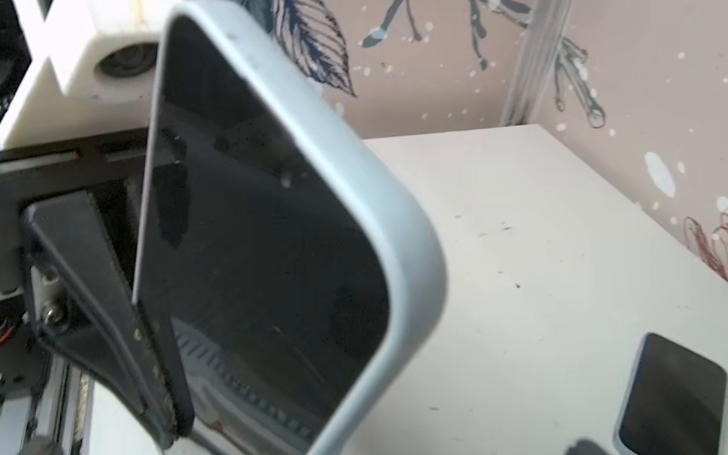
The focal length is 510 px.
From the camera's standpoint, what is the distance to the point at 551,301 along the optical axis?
0.589 m

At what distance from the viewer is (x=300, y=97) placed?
0.250ft

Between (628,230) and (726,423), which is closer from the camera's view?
(726,423)

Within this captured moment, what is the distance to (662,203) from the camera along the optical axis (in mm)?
737

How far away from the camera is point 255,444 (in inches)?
4.58

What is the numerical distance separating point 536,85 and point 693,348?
1.615 ft

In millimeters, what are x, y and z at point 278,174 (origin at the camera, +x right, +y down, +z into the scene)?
(-14, -8, 79)

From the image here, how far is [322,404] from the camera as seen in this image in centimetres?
9.1

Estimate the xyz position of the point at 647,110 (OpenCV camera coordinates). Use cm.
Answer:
(39.1, -15.6, 73.6)

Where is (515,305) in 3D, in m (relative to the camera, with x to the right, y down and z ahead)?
(0.160, 0.076, 0.577)

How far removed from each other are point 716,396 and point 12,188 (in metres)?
0.580

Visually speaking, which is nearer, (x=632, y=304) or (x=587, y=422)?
(x=587, y=422)

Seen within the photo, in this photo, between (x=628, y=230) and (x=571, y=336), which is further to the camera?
(x=628, y=230)

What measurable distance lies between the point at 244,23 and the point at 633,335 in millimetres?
585

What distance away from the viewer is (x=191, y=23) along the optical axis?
0.082 m

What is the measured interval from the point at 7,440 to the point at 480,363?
412 millimetres

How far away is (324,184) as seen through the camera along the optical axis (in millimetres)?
72

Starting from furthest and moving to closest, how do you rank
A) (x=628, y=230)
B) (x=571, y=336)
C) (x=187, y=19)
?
(x=628, y=230), (x=571, y=336), (x=187, y=19)

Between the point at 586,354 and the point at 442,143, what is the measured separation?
0.386 metres

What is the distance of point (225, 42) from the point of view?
7.8cm

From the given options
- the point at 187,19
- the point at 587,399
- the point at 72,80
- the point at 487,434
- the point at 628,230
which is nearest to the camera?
the point at 187,19

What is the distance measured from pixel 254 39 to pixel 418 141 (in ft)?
2.477

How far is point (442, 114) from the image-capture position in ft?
3.007
